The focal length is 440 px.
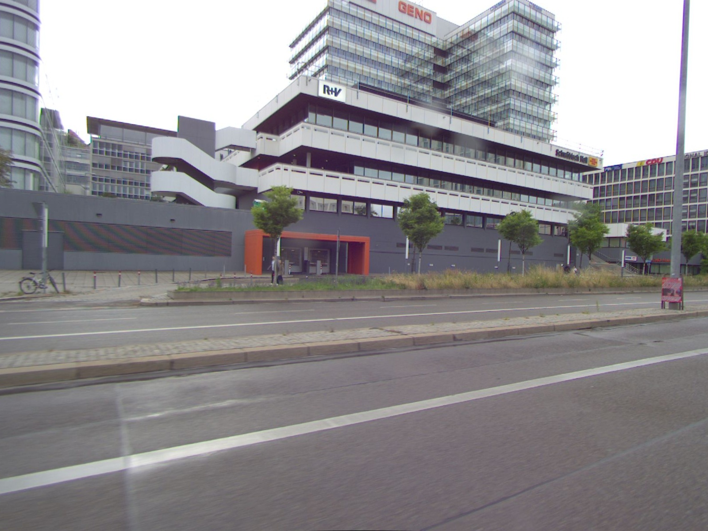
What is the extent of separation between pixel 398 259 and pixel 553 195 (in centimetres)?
3285

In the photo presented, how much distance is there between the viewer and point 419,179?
50903 millimetres

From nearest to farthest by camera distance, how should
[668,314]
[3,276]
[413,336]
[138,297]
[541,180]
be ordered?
1. [413,336]
2. [668,314]
3. [138,297]
4. [3,276]
5. [541,180]

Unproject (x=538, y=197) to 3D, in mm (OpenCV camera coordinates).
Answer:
(29605, -10498, 69274)

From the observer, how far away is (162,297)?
56.1 feet

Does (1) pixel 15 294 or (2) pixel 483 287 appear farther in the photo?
(2) pixel 483 287

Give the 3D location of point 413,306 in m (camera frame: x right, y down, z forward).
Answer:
(2.23, 1.50, 16.39)

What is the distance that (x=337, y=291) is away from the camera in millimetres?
21455

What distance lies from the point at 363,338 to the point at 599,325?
7503 mm

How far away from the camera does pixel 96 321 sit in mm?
11828

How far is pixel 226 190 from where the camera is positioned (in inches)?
2007

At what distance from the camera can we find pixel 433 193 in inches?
1962

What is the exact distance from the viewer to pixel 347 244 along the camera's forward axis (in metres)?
44.8

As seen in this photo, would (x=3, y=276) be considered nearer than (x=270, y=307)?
No

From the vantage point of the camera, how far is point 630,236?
41.8 metres

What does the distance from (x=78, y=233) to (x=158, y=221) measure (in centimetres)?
563

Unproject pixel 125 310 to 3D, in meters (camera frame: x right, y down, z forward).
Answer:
(-7.45, 1.42, 14.38)

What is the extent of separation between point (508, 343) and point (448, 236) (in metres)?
45.8

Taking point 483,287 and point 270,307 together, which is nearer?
point 270,307

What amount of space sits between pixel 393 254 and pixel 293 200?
93.8 ft

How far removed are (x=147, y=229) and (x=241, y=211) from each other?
26.2 ft

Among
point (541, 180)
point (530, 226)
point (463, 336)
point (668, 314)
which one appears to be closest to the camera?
point (463, 336)

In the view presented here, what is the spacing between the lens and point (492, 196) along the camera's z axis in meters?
55.0
